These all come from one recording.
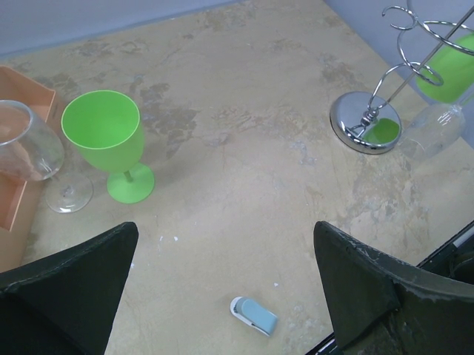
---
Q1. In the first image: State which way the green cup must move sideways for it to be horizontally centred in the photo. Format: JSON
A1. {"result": "right"}

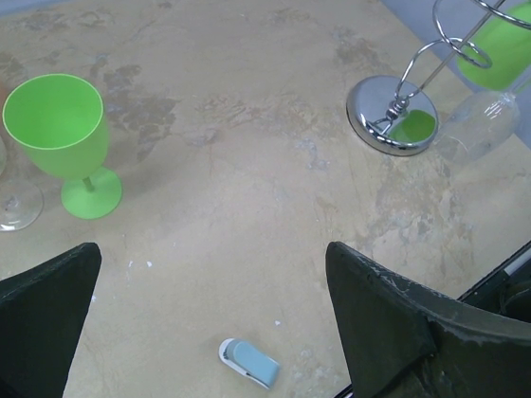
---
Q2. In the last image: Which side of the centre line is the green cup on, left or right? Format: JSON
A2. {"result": "left"}

